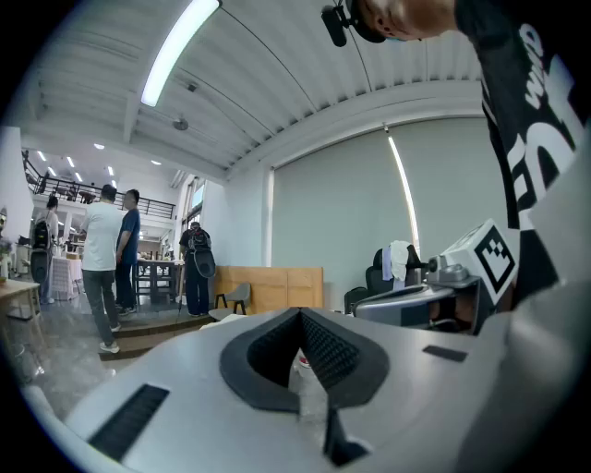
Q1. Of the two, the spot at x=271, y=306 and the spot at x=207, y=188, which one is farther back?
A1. the spot at x=207, y=188

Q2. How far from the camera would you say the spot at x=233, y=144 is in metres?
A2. 1.91 m

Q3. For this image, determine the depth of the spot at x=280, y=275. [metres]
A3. 1.55 m

